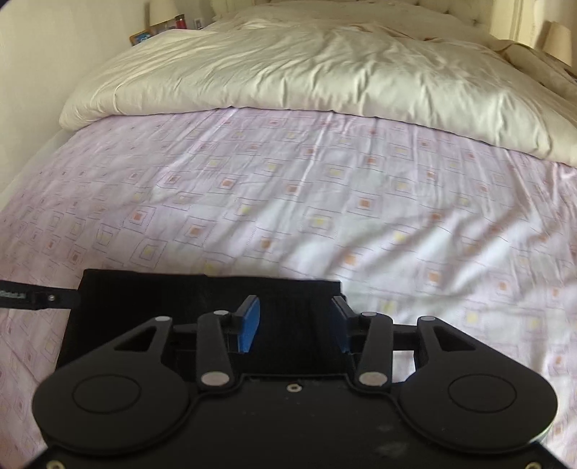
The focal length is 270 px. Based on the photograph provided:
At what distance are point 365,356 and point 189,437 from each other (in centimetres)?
4.9

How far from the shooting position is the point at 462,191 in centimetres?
30.9

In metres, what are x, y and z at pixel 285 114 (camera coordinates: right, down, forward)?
(-0.019, -0.222, 0.451)

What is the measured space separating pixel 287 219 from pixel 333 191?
0.069 m

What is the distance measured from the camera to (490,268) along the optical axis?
23.5cm

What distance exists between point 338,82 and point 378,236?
0.912 ft

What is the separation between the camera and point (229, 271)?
25.7cm

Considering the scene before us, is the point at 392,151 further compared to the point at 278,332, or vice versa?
the point at 392,151

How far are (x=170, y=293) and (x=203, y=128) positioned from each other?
338mm

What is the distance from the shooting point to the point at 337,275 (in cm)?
24.9

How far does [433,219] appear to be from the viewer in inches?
11.12

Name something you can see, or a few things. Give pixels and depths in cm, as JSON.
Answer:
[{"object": "rumpled cream duvet", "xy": [306, 72], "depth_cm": 39.9}, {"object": "bedside stand", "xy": [162, 29], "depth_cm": 131.7}, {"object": "pants", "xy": [162, 299], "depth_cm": 22.6}]

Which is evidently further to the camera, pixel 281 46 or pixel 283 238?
pixel 281 46

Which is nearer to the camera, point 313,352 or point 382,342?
point 382,342

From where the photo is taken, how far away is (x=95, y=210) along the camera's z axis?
33.5 centimetres

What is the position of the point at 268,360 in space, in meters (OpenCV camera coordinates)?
(-0.021, 0.100, 0.199)

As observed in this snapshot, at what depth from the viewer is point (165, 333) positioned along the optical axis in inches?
2.94

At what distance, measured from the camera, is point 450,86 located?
347mm
